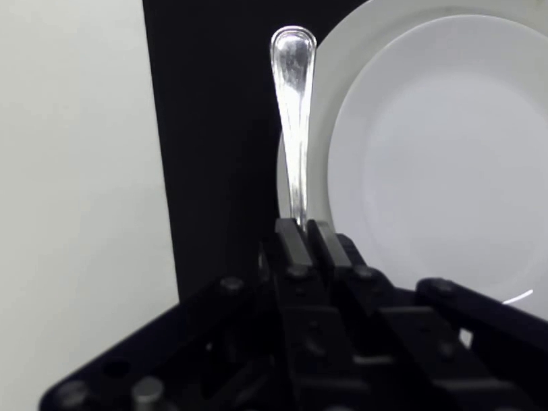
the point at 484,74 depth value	29 centimeters
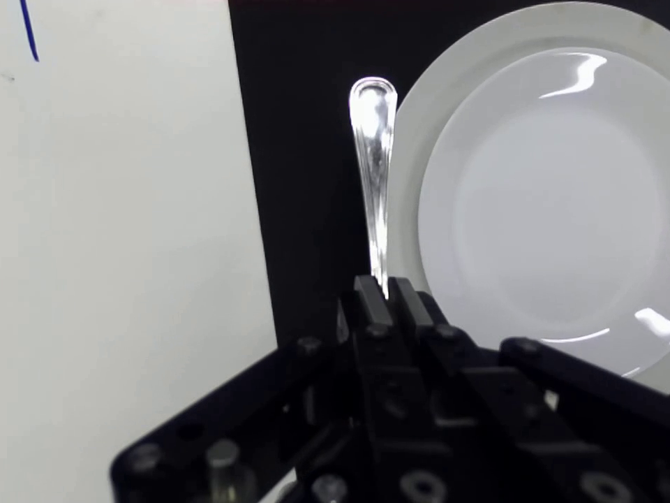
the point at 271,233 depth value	27 centimeters
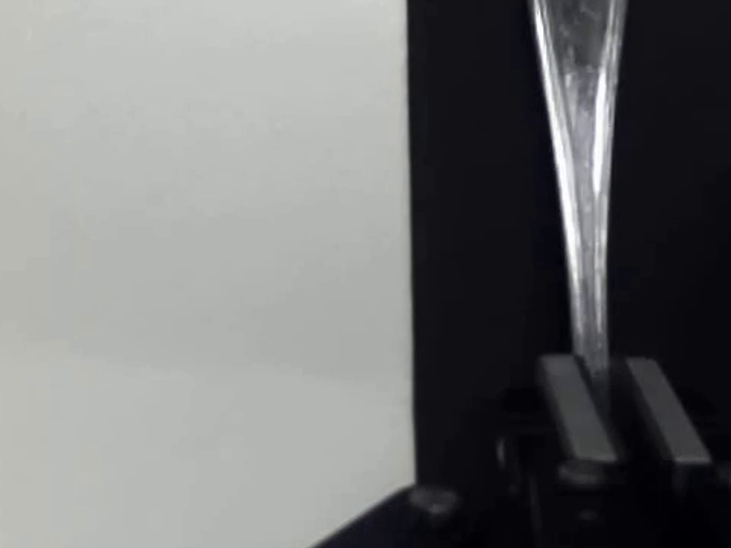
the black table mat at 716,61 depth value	18 centimeters
